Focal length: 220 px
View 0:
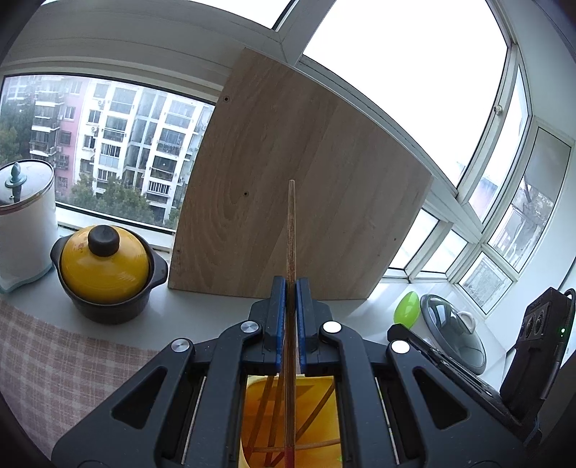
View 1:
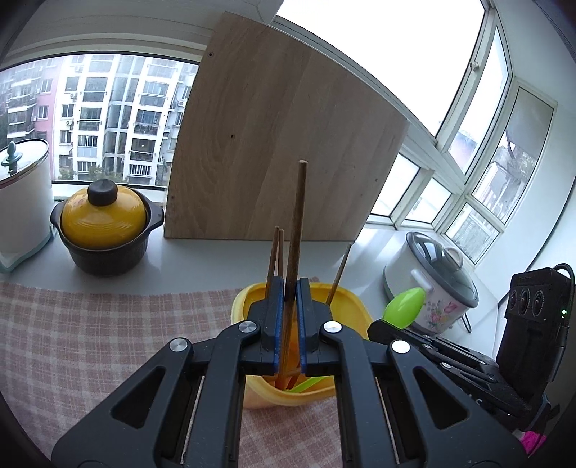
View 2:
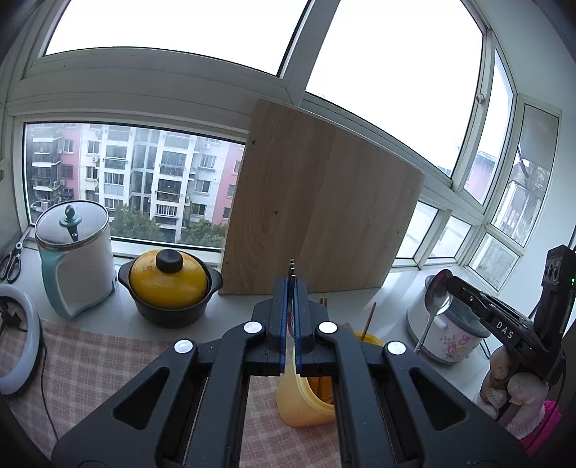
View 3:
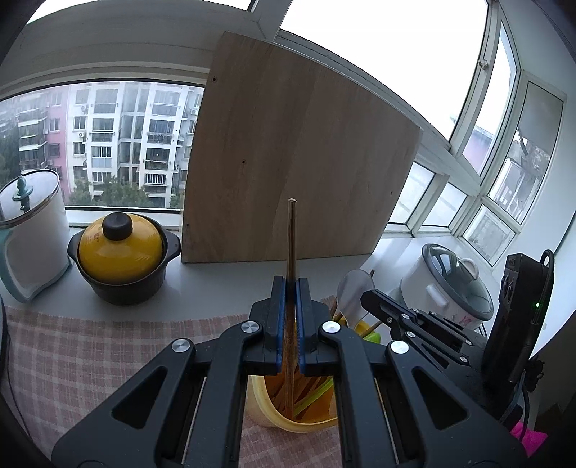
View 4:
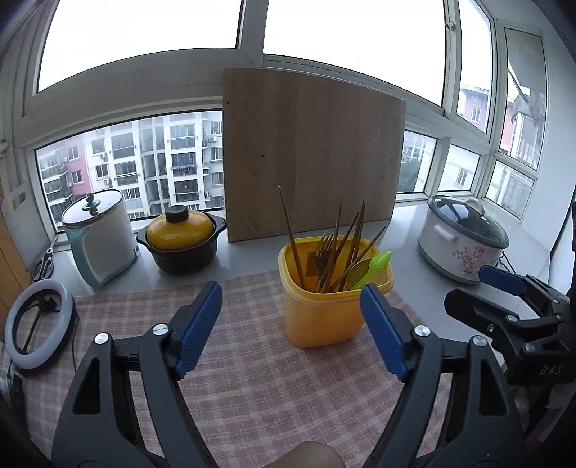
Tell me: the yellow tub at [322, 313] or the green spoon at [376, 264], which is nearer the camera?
Looking at the yellow tub at [322, 313] and the green spoon at [376, 264], the camera sits closer to the yellow tub.
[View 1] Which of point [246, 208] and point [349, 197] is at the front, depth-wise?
Weighing point [246, 208] against point [349, 197] for camera distance, the nearer is point [246, 208].
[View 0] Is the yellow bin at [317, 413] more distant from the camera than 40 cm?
No
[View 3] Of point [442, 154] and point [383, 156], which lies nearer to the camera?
Of point [442, 154] and point [383, 156], the shallower in depth is point [383, 156].
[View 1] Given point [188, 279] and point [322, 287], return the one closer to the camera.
In the depth comparison of point [188, 279] and point [322, 287], the closer one is point [322, 287].
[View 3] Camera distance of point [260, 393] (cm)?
The distance between the lens and point [260, 393] is 13.8 cm.
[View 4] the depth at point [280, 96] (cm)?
Point [280, 96] is at a depth of 43.7 cm.
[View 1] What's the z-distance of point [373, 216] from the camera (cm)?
The camera is separated from point [373, 216] by 89.6 cm.
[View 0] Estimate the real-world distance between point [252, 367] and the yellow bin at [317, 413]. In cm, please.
The real-world distance between point [252, 367] and the yellow bin at [317, 413] is approximately 19.5 cm.
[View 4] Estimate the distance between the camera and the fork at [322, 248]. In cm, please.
The photo places the fork at [322, 248] at a depth of 33.0 cm.
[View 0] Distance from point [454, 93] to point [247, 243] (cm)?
Point [454, 93] lies at a distance from point [247, 243] of about 82.2 cm.
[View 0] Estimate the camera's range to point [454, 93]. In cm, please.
Relative to the camera, point [454, 93] sits at a depth of 49.8 cm.
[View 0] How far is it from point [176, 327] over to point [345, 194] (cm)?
Straight-line distance, point [176, 327] to point [345, 194]: 37.9 cm.
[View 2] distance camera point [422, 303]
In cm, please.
From where the picture was taken, point [422, 303] is about 49.0 cm away.
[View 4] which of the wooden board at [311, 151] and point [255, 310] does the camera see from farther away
Ranking the wooden board at [311, 151] and point [255, 310] by depth, the farther comes out as the wooden board at [311, 151].
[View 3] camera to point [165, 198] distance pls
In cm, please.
Point [165, 198] sits 44.9 cm from the camera.
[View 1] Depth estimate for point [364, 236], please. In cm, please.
From where the picture was taken, point [364, 236] is about 74.6 cm away.
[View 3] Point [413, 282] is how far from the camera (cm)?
The camera sees point [413, 282] at a depth of 46.1 cm.
